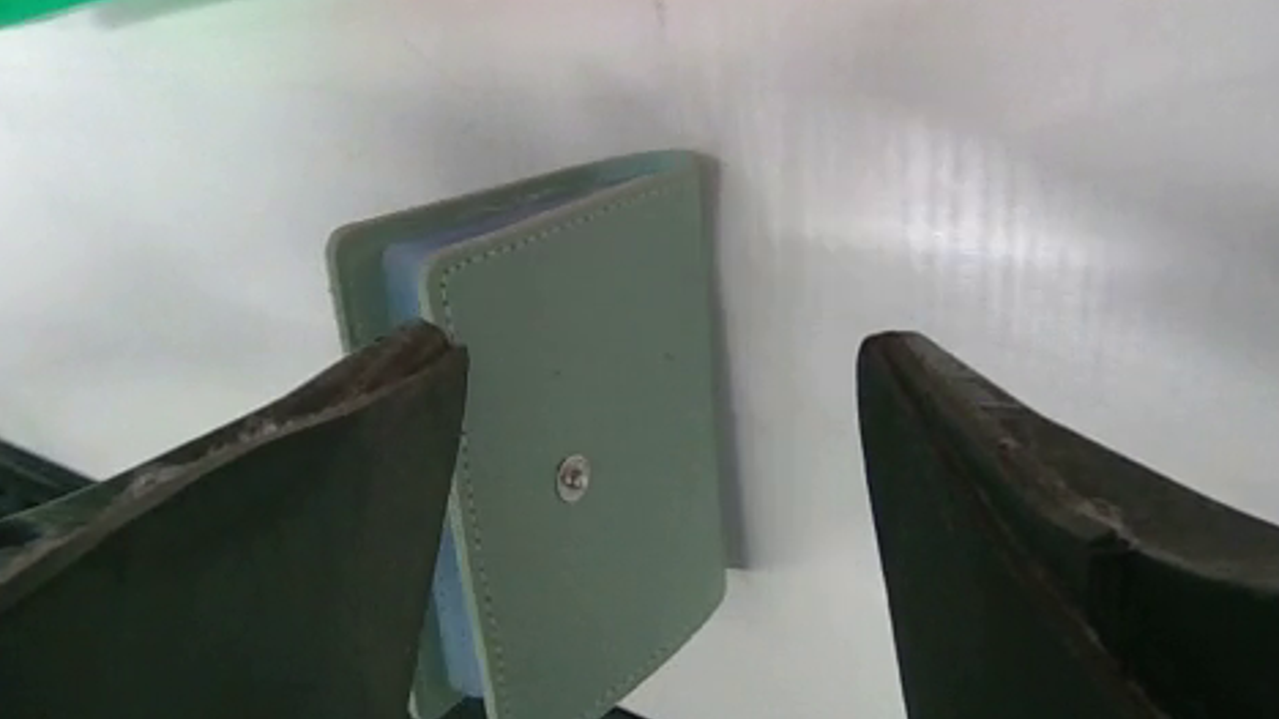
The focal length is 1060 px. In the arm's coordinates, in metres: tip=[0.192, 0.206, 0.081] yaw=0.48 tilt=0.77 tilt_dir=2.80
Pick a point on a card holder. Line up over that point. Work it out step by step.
Card holder: at (586, 468)
Where the gripper would land: (874, 222)
Error right in the picture ~ -0.032 m
Error up in the picture ~ -0.040 m
Picture right, in the arm's axes = (cos(yaw), sin(yaw)) = (cos(0.48), sin(0.48)) = (0.887, 0.462)
Picture up, in the arm's axes = (-sin(yaw), cos(yaw)) = (-0.462, 0.887)
Move = error right * picture right + error up * picture up = -0.032 * (0.887, 0.462) + (-0.040) * (-0.462, 0.887) = (-0.010, -0.050) m
New position = tip + move = (0.192, 0.206) + (-0.010, -0.050) = (0.182, 0.156) m
Length of the move = sqrt((-0.010)**2 + (-0.050)**2) = 0.051 m
Lined up before the move (within 0.02 m)? 0.051 >= 0.02, so no
